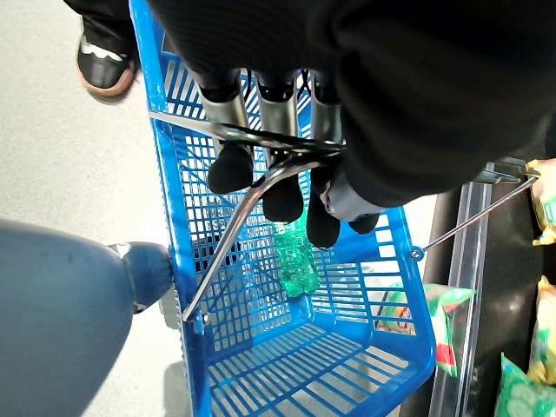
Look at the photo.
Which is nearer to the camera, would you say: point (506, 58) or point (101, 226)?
point (506, 58)
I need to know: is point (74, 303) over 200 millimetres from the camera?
no
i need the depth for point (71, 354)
120 millimetres
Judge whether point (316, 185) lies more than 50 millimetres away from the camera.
yes
